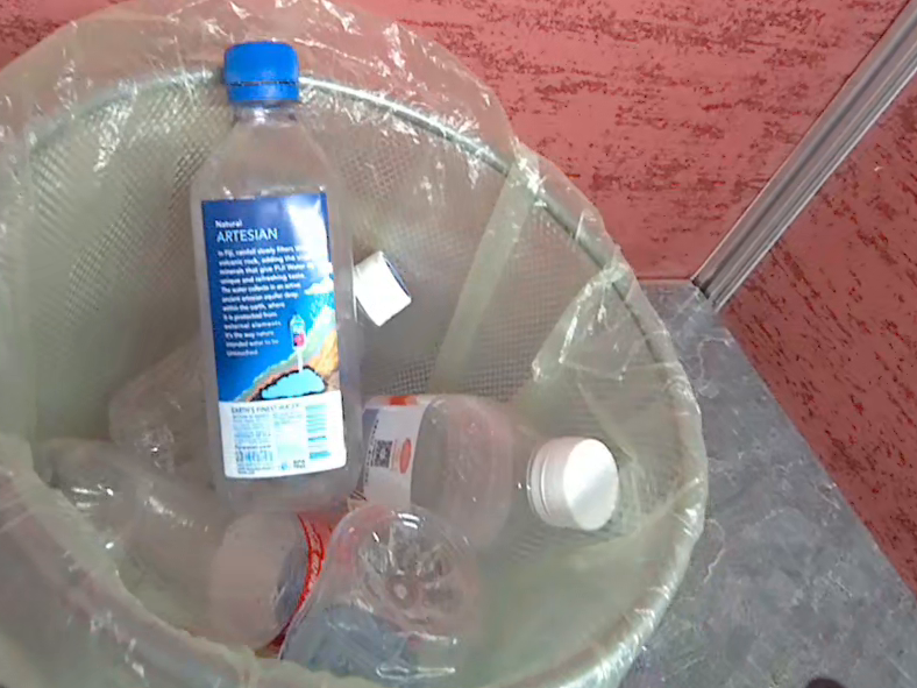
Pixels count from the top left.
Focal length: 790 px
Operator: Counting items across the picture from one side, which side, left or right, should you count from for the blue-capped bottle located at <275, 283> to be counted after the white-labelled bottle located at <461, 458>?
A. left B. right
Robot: B.
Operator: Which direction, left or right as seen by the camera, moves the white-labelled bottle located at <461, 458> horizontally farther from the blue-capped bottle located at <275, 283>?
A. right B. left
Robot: A.
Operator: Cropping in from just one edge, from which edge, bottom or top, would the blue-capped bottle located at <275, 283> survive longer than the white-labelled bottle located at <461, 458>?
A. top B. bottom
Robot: B.
